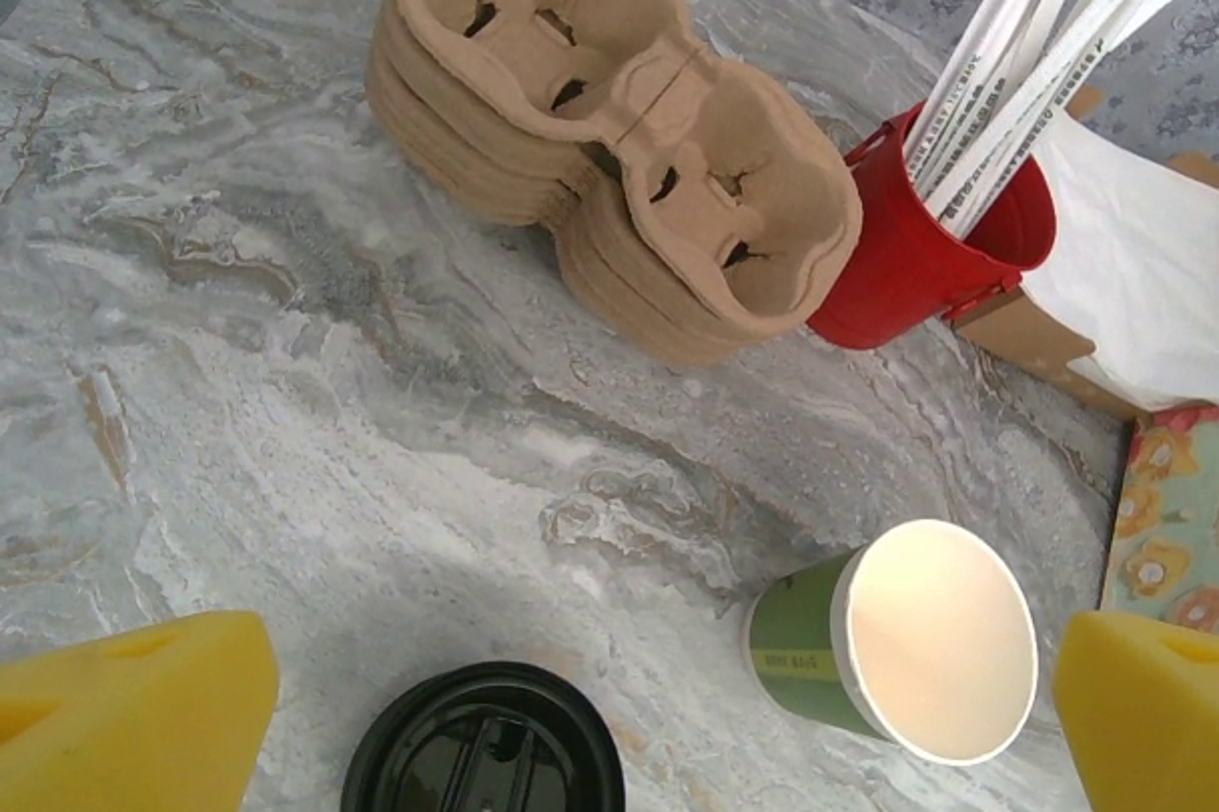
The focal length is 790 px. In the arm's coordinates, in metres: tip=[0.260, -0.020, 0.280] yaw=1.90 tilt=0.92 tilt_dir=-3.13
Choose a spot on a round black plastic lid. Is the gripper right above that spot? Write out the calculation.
Round black plastic lid: at (480, 780)
Spot straight below the gripper: (437, 684)
Offset right in the image ≈ 0.020 m
Offset up in the image ≈ -0.032 m
Image right, in the arm's axes = (cos(yaw), sin(yaw)) = (cos(1.90), sin(1.90)) = (-0.323, 0.946)
Image up, in the arm's axes = (-sin(yaw), cos(yaw)) = (-0.946, -0.323)
Move = offset right × image right + offset up × image up = 0.020 × (-0.323, 0.946) + (-0.032) × (-0.946, -0.323) = (0.024, 0.029) m
Target = tip + move = (0.260, -0.020) + (0.024, 0.029) = (0.284, 0.009) m
Length of the move = √(0.024² + 0.029²) = 0.038 m
Lined up (within 0.02 m)? 0.038 ≥ 0.02, so no
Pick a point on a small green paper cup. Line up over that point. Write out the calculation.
Small green paper cup: at (893, 650)
Spot straight below the gripper: (437, 684)
Offset right in the image ≈ 0.186 m
Offset up in the image ≈ 0.015 m
Image right, in the arm's axes = (cos(yaw), sin(yaw)) = (cos(1.90), sin(1.90)) = (-0.323, 0.946)
Image up, in the arm's axes = (-sin(yaw), cos(yaw)) = (-0.946, -0.323)
Move = offset right × image right + offset up × image up = 0.186 × (-0.323, 0.946) + 0.015 × (-0.946, -0.323) = (-0.074, 0.171) m
Target = tip + move = (0.260, -0.020) + (-0.074, 0.171) = (0.186, 0.151) m
Length of the move = √((-0.074)² + 0.171²) = 0.186 m
Lined up before moving (within 0.02 m)? 0.186 ≥ 0.02, so no
